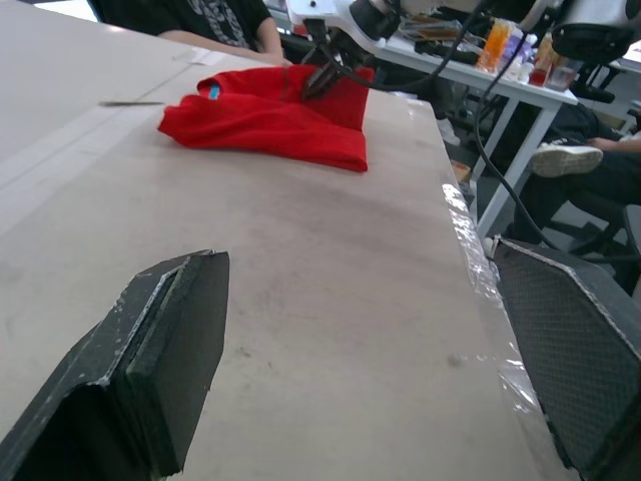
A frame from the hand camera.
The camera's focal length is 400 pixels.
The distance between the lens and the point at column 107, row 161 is 14 inches.
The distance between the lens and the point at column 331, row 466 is 7 inches.
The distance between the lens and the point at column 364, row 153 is 18 inches.
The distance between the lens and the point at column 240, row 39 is 44 inches.
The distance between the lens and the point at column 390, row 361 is 9 inches.
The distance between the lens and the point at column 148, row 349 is 2 inches.
